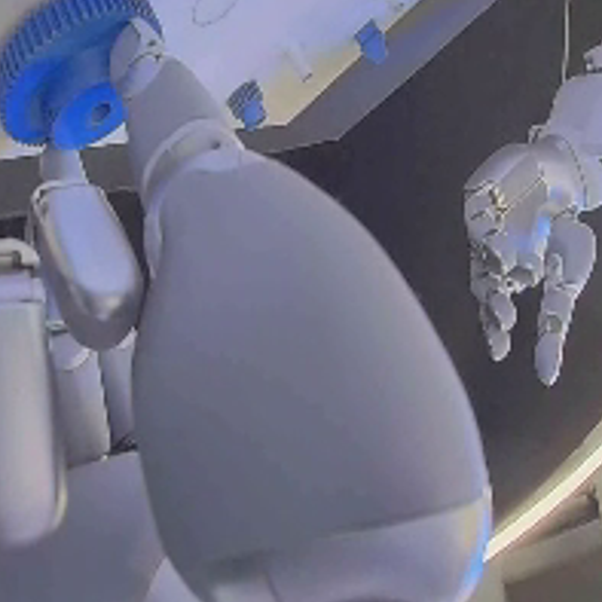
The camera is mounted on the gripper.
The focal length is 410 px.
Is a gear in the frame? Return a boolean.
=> True
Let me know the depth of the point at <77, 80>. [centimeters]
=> Roughly 9.7 cm
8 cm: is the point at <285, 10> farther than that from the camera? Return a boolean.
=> True
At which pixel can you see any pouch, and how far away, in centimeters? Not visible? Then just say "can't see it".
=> can't see it
